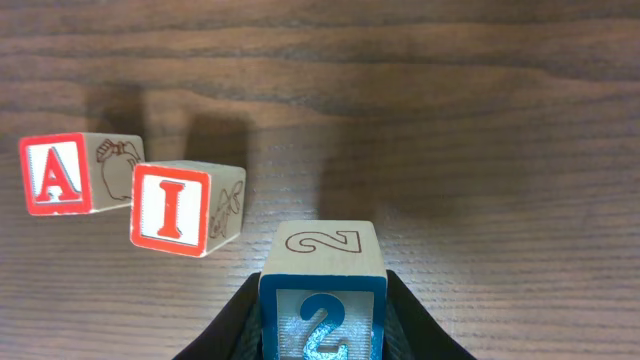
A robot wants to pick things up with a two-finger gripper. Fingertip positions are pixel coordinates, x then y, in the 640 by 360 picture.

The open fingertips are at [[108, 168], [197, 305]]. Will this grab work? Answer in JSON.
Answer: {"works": false, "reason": "slips"}

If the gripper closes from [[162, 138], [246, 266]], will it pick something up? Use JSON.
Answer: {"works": true}

